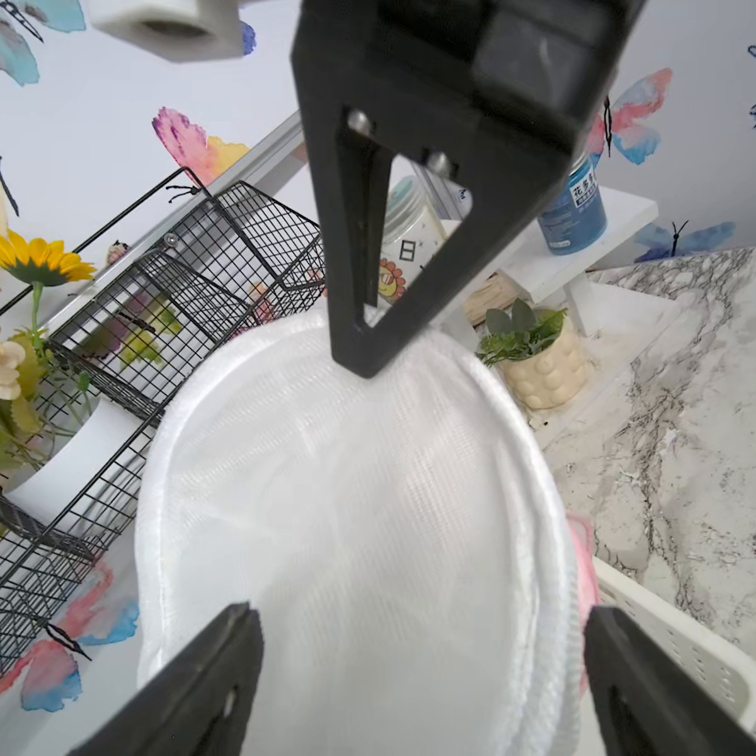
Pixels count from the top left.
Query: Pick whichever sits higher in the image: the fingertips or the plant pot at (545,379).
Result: In the image, the plant pot at (545,379) appears higher than the fingertips.
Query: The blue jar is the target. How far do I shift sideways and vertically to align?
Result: Move 15 centimetres right and 3 centimetres up to align with the blue jar.
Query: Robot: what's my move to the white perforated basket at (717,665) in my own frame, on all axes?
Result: Shift 18 centimetres right, 17 centimetres down and 9 centimetres forward.
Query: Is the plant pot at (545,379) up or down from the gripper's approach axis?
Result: For pointing at the plant pot at (545,379), the required vertical shift in gripper coordinates is down.
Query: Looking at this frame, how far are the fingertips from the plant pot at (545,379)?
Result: About 43 centimetres straight-line.
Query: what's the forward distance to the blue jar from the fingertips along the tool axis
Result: The blue jar: 39 centimetres.
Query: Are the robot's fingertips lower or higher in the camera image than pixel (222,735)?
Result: The robot's fingertips are higher in the camera image.
